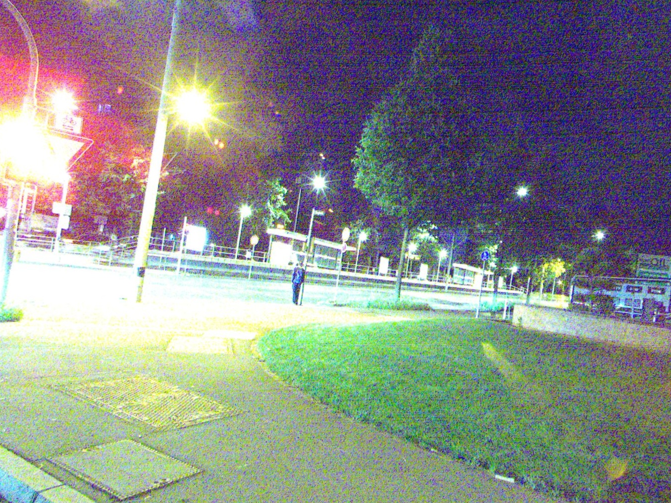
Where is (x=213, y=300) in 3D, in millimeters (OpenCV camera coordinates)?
(-4199, 1678, 17692)

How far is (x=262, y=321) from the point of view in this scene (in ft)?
39.2

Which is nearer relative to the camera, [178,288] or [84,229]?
[178,288]

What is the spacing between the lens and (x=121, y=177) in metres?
47.5

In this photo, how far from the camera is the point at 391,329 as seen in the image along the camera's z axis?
8.97 meters

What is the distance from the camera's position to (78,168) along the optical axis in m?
11.9

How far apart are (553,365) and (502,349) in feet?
2.53

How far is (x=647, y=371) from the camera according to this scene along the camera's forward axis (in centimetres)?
563

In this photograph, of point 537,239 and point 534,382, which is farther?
point 537,239

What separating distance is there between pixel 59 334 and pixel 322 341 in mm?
3994

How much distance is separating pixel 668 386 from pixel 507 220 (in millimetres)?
30614

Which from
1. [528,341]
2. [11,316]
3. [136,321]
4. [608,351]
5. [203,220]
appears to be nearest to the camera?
[608,351]

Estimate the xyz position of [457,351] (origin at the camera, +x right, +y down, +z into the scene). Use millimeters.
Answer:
(1698, 1338, 6673)

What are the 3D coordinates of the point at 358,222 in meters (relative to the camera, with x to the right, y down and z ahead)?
(3.44, -4.00, 71.53)

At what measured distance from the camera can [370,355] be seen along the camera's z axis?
6938mm

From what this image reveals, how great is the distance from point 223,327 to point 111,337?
2.54m

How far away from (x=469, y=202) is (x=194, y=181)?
5641 centimetres

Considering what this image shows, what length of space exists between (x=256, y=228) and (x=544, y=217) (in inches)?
1357

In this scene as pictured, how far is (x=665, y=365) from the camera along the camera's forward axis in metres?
5.84

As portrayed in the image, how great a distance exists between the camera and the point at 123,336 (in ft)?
27.3

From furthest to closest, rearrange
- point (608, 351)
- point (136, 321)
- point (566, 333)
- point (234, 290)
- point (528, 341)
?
point (234, 290), point (136, 321), point (566, 333), point (528, 341), point (608, 351)

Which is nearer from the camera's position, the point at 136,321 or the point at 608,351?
the point at 608,351

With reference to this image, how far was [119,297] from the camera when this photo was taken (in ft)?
52.4
